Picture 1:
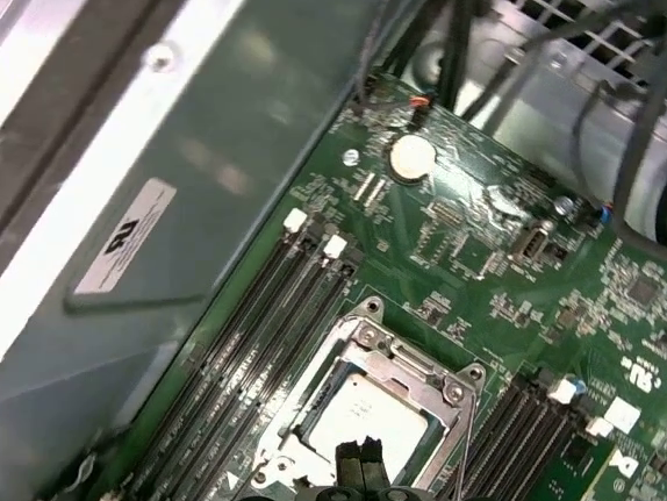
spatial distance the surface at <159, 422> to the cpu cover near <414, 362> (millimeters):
120
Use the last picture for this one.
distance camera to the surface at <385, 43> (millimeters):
221
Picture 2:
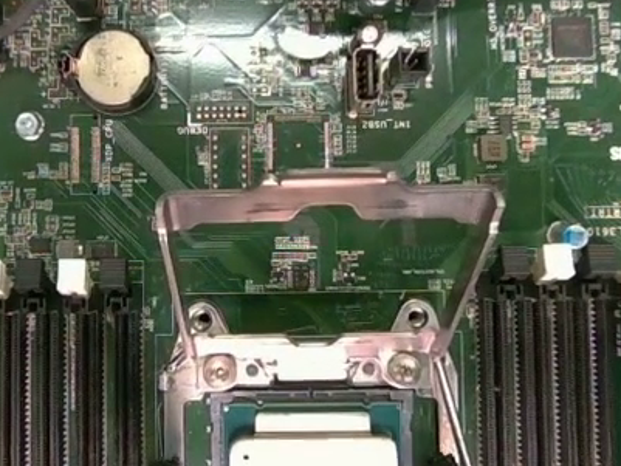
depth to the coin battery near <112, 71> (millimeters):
154
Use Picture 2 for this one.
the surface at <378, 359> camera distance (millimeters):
155
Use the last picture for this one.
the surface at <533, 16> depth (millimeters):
169
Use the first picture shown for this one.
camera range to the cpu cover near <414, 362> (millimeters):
204
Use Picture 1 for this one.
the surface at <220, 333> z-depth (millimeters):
208
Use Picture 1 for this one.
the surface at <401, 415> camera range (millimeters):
200
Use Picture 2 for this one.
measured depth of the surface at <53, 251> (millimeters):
158
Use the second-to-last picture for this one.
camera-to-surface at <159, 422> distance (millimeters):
207
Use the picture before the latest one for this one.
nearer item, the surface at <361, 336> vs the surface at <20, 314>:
surface at <20, 314>
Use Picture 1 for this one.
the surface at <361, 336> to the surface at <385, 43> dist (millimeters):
137
